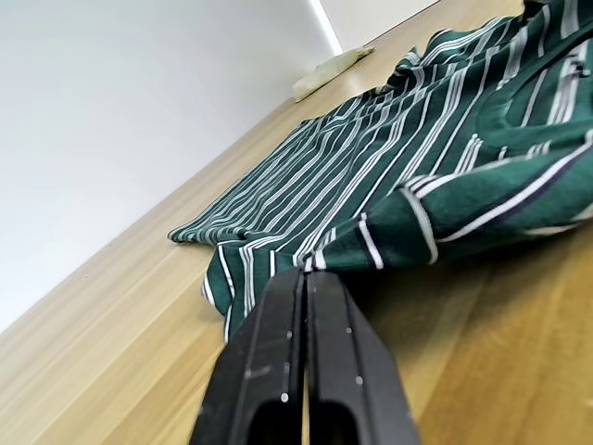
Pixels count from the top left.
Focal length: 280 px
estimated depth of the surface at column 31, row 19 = 46.0 cm.
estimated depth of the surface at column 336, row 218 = 17.8 cm.
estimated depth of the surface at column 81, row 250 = 55.2 cm.
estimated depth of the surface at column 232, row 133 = 74.5 cm.
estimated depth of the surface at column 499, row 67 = 20.3 cm.
